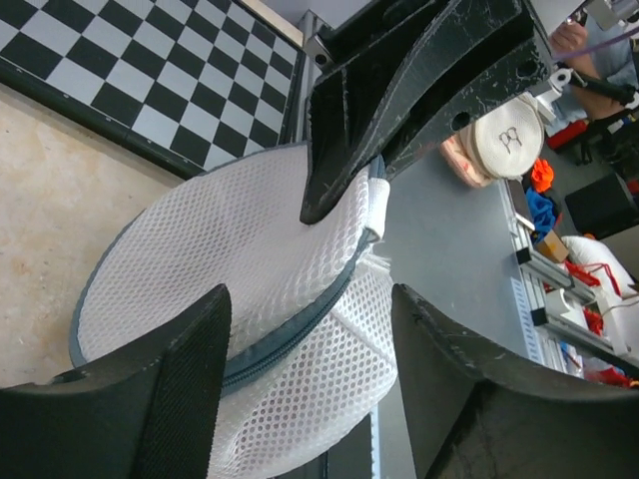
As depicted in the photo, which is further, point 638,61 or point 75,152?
point 638,61

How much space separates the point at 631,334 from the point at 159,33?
0.999 meters

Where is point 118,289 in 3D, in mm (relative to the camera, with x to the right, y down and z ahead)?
(-98, 25, 208)

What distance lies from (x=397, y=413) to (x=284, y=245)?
1.122 ft

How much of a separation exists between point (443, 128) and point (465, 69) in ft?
0.086

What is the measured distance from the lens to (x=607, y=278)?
2901 millimetres

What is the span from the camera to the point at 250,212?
21.4 cm

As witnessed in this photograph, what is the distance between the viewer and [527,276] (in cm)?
81.7

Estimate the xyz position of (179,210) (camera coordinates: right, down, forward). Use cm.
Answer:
(-7.3, -1.5, 22.2)

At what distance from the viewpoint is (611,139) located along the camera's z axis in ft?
18.050

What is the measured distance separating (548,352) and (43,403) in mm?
831

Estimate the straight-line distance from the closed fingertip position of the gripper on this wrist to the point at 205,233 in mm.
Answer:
87

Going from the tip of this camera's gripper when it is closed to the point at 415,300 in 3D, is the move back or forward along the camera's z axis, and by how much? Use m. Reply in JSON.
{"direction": "back", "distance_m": 0.024}

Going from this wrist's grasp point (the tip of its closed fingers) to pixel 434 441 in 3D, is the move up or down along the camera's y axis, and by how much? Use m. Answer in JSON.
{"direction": "down", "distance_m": 0.026}

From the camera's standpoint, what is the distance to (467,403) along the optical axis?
7.5 cm

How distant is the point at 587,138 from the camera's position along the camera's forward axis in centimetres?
532.8

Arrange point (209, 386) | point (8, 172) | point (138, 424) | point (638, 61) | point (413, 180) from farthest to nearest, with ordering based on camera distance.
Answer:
point (638, 61)
point (413, 180)
point (8, 172)
point (209, 386)
point (138, 424)

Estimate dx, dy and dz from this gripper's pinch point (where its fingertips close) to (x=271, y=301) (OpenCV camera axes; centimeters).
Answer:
(-1.4, 0.2, 0.2)

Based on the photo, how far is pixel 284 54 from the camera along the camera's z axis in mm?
586

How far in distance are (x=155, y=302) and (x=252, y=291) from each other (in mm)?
59

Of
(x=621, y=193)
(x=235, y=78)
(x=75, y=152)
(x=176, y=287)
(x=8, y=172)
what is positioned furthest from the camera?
(x=621, y=193)

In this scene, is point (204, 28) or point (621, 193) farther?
point (621, 193)

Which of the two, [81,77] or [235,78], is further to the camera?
[235,78]

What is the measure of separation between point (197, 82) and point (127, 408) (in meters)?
0.448

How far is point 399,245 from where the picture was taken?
594 millimetres

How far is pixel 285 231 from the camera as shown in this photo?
19.5cm

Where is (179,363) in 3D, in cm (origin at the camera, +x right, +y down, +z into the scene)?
(-2.9, 2.6, 8.9)
